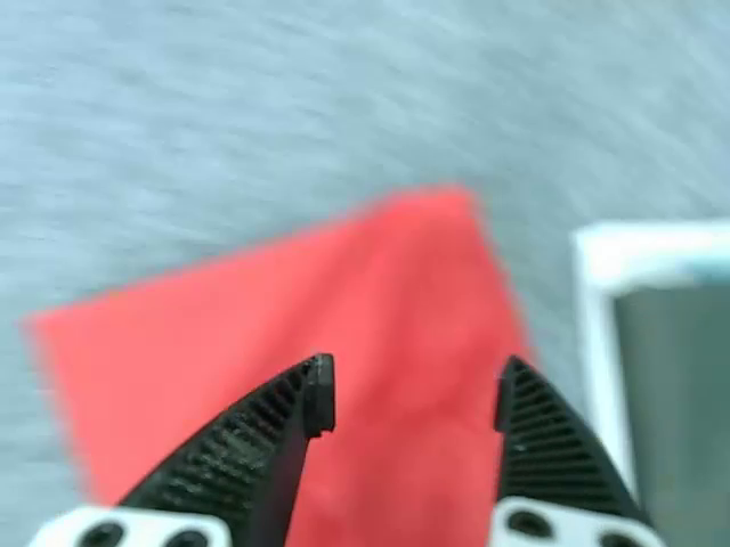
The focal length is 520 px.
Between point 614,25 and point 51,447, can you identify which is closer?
point 51,447

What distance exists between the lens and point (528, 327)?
233mm

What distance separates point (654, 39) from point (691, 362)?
0.15m

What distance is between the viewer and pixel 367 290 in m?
0.22

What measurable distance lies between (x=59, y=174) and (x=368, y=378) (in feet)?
0.47

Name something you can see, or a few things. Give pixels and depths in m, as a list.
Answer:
- olive shirt (673, 377): 0.210 m
- red shirt (388, 308): 0.220 m

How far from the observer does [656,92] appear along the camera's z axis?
0.25 metres

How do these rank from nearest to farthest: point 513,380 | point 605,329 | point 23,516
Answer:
point 513,380
point 23,516
point 605,329

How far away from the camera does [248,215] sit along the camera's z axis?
0.21 metres

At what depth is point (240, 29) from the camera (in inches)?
8.19

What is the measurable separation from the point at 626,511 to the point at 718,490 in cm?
16.8

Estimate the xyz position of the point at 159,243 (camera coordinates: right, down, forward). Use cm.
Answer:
(-7.5, -1.0, 20.1)

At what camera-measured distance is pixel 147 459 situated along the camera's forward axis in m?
0.20

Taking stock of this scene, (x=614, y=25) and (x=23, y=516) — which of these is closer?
(x=23, y=516)

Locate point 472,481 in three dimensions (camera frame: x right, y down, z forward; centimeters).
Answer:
(5.2, 9.3, 22.7)

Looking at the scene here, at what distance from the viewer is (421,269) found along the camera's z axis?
223mm

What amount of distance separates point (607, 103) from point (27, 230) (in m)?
0.25

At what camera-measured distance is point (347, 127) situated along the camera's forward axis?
0.712ft
